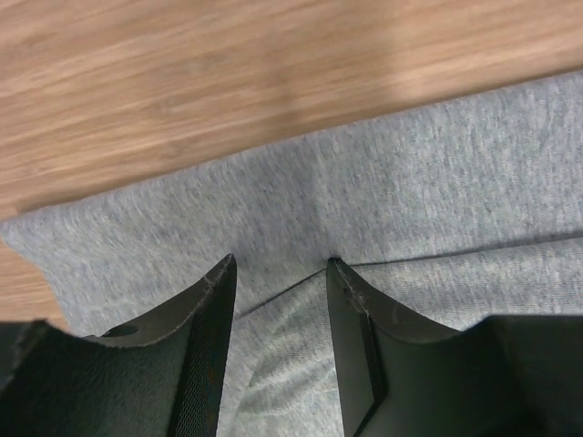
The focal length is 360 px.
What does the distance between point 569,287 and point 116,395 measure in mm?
162

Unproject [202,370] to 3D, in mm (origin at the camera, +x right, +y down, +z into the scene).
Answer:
(-21, 35, 84)

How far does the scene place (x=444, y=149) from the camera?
0.419ft

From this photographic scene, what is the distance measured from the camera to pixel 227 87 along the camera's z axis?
0.433 ft

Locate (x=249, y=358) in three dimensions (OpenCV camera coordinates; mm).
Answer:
(-21, 68, 176)

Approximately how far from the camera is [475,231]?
5.48 inches

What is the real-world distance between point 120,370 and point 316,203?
10.6 centimetres

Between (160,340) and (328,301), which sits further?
(328,301)

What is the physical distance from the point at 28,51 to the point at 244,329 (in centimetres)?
14.7

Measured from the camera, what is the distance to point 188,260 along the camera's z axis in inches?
6.43

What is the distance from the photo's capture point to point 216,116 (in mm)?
138

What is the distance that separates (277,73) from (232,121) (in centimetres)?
2.5

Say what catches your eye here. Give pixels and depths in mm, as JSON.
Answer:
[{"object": "grey t-shirt", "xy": [437, 172], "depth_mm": 132}]

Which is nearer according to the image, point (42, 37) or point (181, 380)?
point (181, 380)

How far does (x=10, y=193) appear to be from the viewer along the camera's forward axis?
0.545 feet

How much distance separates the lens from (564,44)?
0.358ft

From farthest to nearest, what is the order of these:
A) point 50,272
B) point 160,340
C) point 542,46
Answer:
point 50,272
point 542,46
point 160,340

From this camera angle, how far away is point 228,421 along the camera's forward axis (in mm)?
198
